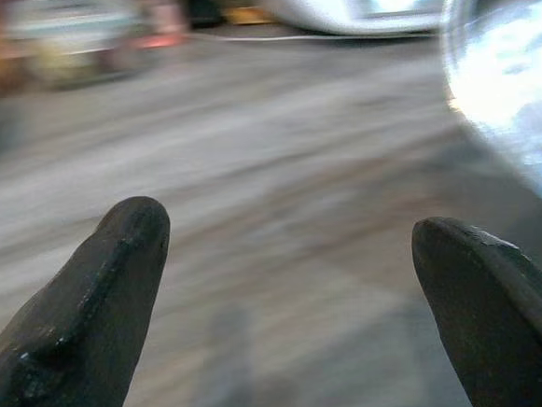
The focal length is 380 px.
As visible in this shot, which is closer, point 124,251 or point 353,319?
point 124,251

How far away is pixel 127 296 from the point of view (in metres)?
0.073

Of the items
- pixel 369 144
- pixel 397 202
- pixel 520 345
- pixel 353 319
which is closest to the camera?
pixel 520 345

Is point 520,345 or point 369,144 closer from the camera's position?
point 520,345

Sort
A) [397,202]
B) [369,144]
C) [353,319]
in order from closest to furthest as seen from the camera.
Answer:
[353,319], [397,202], [369,144]

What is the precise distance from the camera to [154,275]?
0.092 metres

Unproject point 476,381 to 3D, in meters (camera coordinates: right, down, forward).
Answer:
(0.042, 0.036, 0.077)

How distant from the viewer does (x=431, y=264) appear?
0.316 feet

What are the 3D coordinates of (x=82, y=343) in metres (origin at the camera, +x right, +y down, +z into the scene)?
(-0.030, 0.022, 0.059)

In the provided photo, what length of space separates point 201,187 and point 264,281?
0.246ft

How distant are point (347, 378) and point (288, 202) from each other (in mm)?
97

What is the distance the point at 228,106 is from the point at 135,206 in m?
0.217

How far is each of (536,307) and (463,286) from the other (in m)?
0.018

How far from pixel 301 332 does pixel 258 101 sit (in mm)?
204

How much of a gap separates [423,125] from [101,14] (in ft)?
0.997

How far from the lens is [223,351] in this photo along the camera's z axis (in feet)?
0.441

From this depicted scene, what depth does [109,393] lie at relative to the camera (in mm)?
67

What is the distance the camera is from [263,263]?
0.552 ft

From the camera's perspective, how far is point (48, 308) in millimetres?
61

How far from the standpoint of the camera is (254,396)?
122mm

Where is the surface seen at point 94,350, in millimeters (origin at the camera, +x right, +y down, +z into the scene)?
(-29, 24, 61)

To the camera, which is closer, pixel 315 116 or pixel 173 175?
pixel 173 175

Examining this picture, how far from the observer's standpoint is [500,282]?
2.78 inches
